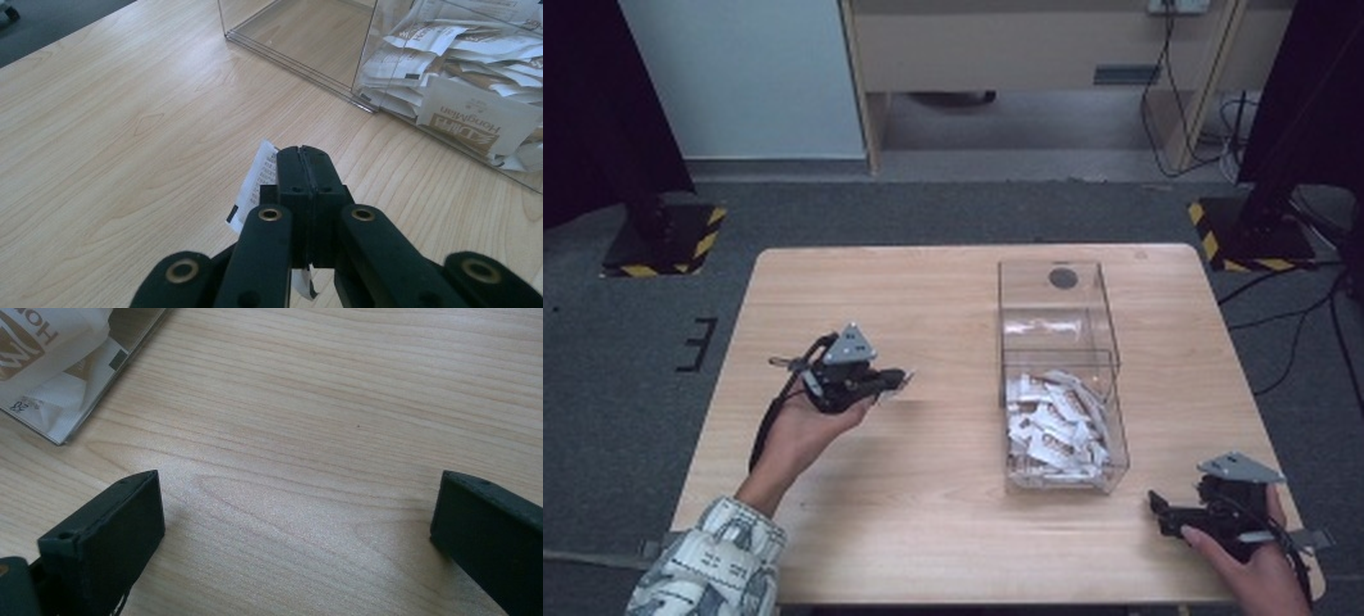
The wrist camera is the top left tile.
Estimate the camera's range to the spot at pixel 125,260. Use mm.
About 179 millimetres.

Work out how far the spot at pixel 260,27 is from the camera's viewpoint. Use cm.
Close to 31.8 centimetres.

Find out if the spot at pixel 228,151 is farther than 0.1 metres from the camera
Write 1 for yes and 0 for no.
1

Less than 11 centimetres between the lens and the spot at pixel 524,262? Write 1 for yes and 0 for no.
0

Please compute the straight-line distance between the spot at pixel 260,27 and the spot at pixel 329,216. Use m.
About 0.289 metres.

